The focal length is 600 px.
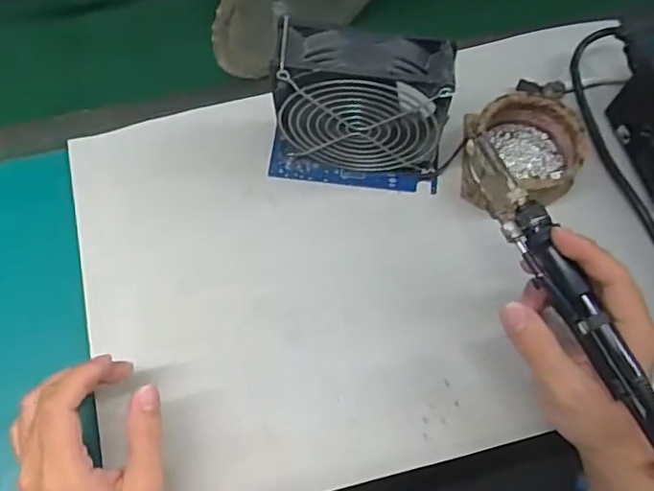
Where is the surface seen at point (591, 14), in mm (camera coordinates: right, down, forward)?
(221, -193, 502)

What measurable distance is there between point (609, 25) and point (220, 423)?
0.431 meters

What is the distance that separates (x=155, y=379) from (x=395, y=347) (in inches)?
6.83

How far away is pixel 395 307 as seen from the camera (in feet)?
1.474

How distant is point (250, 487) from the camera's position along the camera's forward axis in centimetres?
40.1

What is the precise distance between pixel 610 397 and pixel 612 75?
0.857ft

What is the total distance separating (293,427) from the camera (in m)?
0.419

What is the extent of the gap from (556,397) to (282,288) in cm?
20.2

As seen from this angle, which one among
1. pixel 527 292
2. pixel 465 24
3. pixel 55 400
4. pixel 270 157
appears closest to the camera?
pixel 55 400

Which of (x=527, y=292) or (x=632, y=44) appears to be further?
(x=632, y=44)

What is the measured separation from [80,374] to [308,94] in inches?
8.93

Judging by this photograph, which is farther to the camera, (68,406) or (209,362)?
(209,362)

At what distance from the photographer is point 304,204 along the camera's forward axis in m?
0.478

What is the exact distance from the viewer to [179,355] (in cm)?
43.2

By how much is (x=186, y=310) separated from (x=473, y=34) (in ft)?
1.111

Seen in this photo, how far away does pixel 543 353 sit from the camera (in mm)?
357

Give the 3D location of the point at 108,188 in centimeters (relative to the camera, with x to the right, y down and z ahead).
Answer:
(-17.2, -4.5, 47.2)

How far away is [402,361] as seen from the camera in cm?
43.5

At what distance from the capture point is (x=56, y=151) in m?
0.496

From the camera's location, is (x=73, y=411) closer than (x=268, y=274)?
Yes

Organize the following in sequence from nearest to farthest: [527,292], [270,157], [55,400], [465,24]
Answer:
1. [55,400]
2. [527,292]
3. [270,157]
4. [465,24]

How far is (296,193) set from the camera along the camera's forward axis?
0.479 metres

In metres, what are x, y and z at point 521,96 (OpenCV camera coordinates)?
(0.148, -0.114, 0.456)
